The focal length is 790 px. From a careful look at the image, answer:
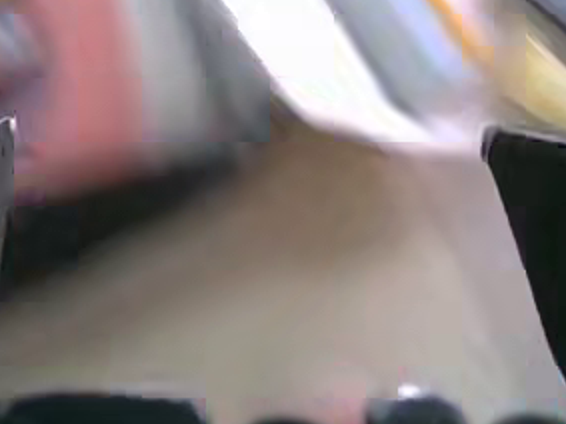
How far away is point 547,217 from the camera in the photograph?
91 mm

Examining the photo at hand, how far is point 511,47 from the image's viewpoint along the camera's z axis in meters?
0.375

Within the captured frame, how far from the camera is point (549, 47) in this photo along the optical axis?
1.275 feet

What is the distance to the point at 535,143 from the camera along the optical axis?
0.093 meters
